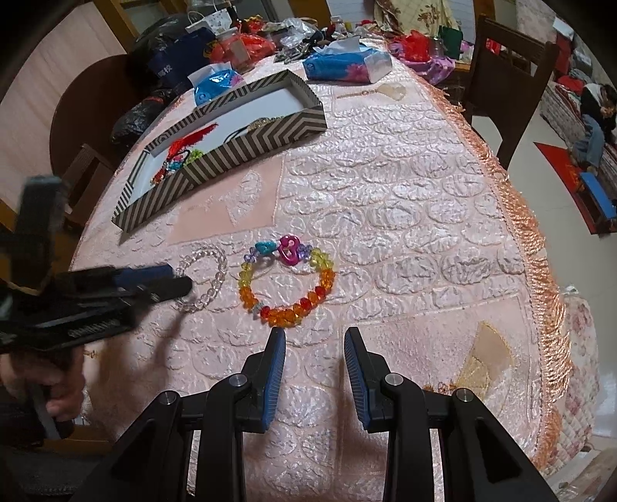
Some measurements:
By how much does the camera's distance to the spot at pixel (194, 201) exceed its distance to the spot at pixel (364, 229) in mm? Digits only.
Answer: 78
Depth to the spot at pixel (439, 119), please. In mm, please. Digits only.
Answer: 213
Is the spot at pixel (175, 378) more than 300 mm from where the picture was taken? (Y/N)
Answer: N.
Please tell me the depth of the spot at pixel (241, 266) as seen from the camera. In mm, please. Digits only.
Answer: 190
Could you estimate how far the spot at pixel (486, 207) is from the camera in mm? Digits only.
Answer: 154
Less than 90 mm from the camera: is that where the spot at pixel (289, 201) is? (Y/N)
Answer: N.
